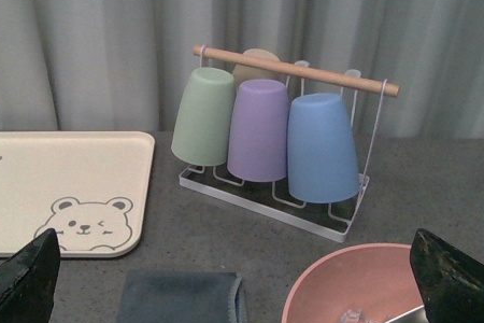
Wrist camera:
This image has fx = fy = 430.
Estimate how far the pink bowl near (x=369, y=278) sits to the left or right of the gripper tips.
Options: left: 14.0 centimeters | right: 14.0 centimeters
right: 14.0 centimeters

How far in front of the end effector tip, along its axis, is the pink bowl?
Options: 17.7 centimeters | 8.2 centimeters
17.7 centimeters

quick one: wrist camera frame, up or down for the fingers to point at the pink bowl
Options: up | down
down

